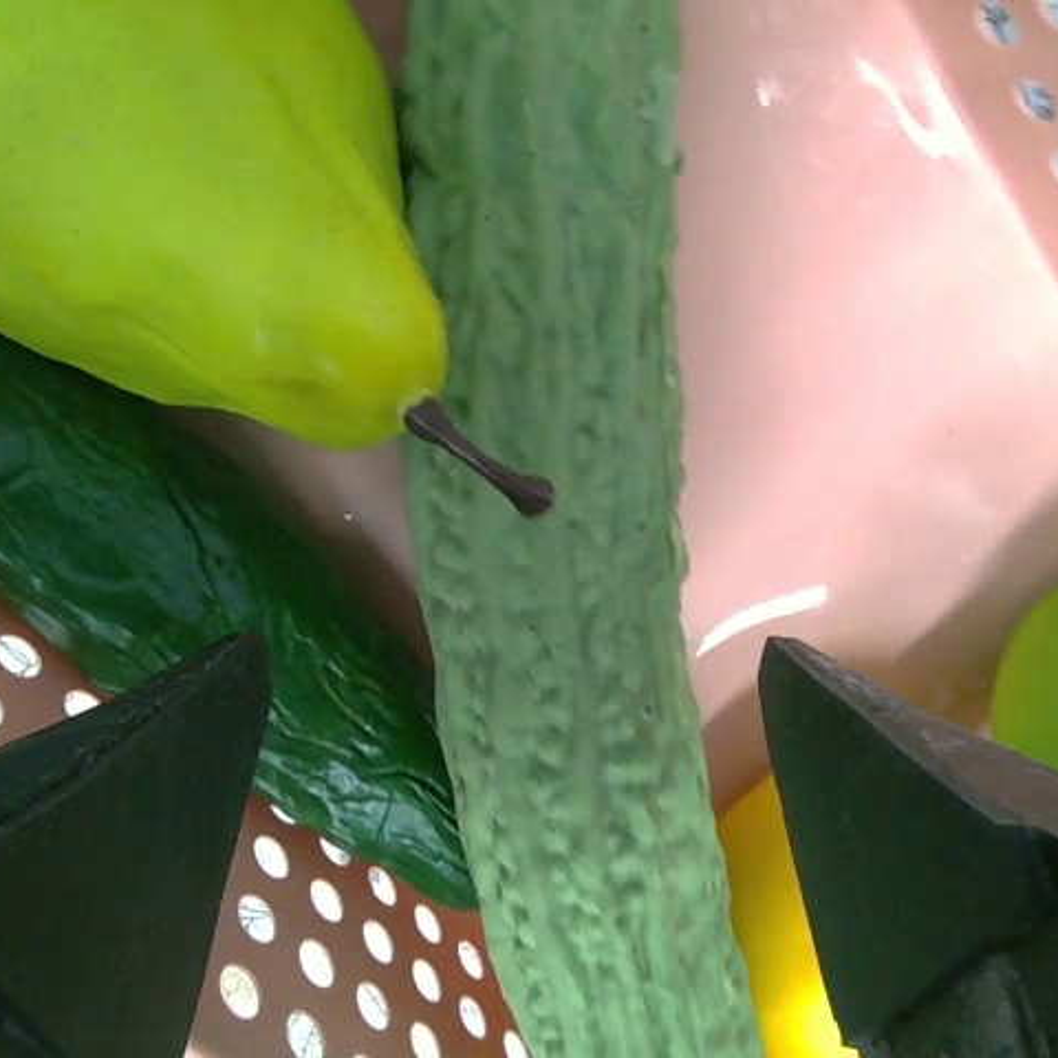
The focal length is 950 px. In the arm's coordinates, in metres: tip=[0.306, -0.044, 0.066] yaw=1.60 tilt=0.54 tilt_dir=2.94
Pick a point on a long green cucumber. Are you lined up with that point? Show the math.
Long green cucumber: at (556, 554)
Spot straight below the gripper: (511, 658)
Gap right in the image ≈ 0.007 m
Gap up in the image ≈ 0.017 m
Image right, in the arm's axes = (cos(yaw), sin(yaw)) = (cos(1.60), sin(1.60)) = (-0.029, 1.000)
Image up, in the arm's axes = (-sin(yaw), cos(yaw)) = (-1.000, -0.029)
Move = gap right × image right + gap up × image up = 0.007 × (-0.029, 1.000) + 0.017 × (-1.000, -0.029) = (-0.017, 0.007) m
Target = tip + move = (0.306, -0.044) + (-0.017, 0.007) = (0.289, -0.037) m
Length of the move = √((-0.017)² + 0.007²) = 0.018 m
Lined up (within 0.02 m)? 0.018 < 0.02, so yes
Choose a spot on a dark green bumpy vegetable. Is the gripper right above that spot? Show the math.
Dark green bumpy vegetable: at (47, 508)
Spot straight below the gripper: (511, 658)
Gap right in the image ≈ -0.071 m
Gap up in the image ≈ 0.022 m
Image right, in the arm's axes = (cos(yaw), sin(yaw)) = (cos(1.60), sin(1.60)) = (-0.029, 1.000)
Image up, in the arm's axes = (-sin(yaw), cos(yaw)) = (-1.000, -0.029)
Move = gap right × image right + gap up × image up = -0.071 × (-0.029, 1.000) + 0.022 × (-1.000, -0.029) = (-0.020, -0.072) m
Target = tip + move = (0.306, -0.044) + (-0.020, -0.072) = (0.286, -0.116) m
Length of the move = √((-0.020)² + (-0.072)²) = 0.075 m
Lined up (within 0.02 m)? 0.075 ≥ 0.02, so no
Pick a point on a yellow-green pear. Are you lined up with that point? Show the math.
Yellow-green pear: at (139, 199)
Spot straight below the gripper: (511, 658)
Gap right in the image ≈ -0.044 m
Gap up in the image ≈ 0.068 m
Image right, in the arm's axes = (cos(yaw), sin(yaw)) = (cos(1.60), sin(1.60)) = (-0.029, 1.000)
Image up, in the arm's axes = (-sin(yaw), cos(yaw)) = (-1.000, -0.029)
Move = gap right × image right + gap up × image up = -0.044 × (-0.029, 1.000) + 0.068 × (-1.000, -0.029) = (-0.067, -0.046) m
Target = tip + move = (0.306, -0.044) + (-0.067, -0.046) = (0.239, -0.090) m
Length of the move = √((-0.067)² + (-0.046)²) = 0.081 m
Lined up (within 0.02 m)? 0.081 ≥ 0.02, so no
